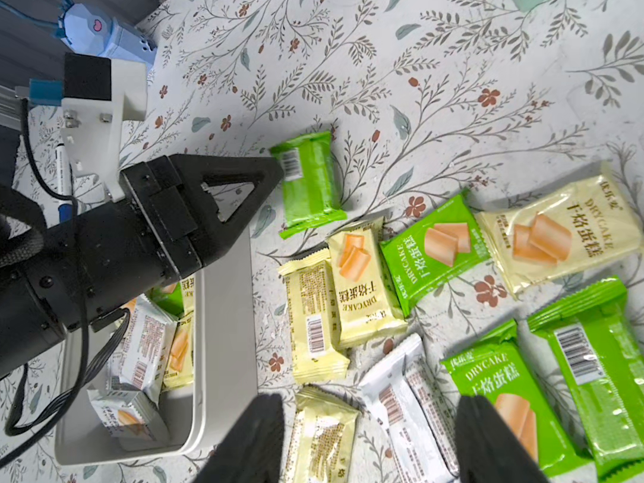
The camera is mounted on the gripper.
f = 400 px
A guess about which side of the pale yellow packet seen at (574,230) the pale-yellow packet seen at (372,317) is on turned out correct. Which side was guessed, right or left?

Left.

Between saying the green packet seen at (634,428) is on the photo's right and saying it is on the photo's left, which is the mistake, the first or the second?

The second.

Would nudging the green packet seen at (634,428) leftward in the camera's view give it more room from the pale-yellow packet seen at (372,317)?

No.

